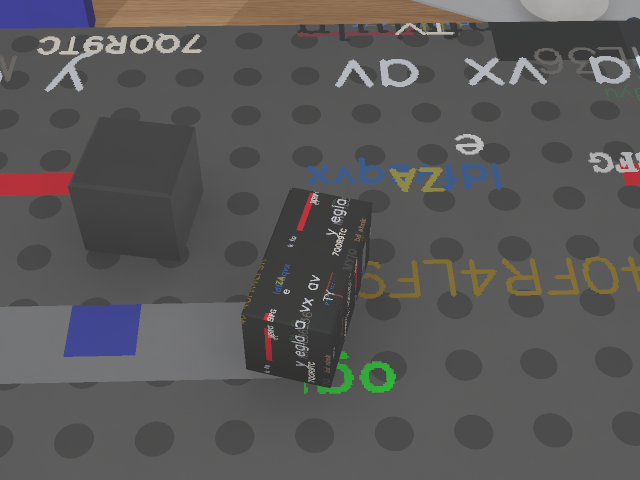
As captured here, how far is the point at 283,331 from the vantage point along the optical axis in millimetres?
360

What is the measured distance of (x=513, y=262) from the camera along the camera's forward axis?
426 mm

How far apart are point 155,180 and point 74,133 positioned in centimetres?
10.3

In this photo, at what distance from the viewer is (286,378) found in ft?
1.261

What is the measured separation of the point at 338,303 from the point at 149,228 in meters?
0.097

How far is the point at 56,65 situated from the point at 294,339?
0.790 feet

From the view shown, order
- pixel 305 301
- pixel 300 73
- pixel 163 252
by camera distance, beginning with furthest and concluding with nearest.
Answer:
pixel 300 73 > pixel 163 252 > pixel 305 301

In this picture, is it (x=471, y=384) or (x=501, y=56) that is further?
(x=501, y=56)

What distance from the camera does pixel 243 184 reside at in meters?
0.457

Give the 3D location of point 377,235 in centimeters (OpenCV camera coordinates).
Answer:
(2.6, -0.2, 43.6)

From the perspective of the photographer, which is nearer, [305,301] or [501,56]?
[305,301]

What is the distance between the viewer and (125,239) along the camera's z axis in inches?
16.43

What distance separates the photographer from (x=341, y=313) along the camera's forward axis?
369 millimetres

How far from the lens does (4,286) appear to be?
41.6cm

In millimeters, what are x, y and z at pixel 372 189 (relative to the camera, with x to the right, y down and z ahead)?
(25, -24, 455)

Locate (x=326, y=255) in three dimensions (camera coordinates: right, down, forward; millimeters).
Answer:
(3, 6, 377)

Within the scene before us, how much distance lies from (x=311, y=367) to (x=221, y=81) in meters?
0.195

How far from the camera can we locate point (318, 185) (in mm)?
456

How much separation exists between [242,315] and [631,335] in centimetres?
16.5

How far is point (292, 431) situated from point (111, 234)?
0.120 m

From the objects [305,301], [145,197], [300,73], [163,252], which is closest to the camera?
[305,301]

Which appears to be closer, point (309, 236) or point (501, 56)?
point (309, 236)

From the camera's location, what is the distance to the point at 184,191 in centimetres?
41.5
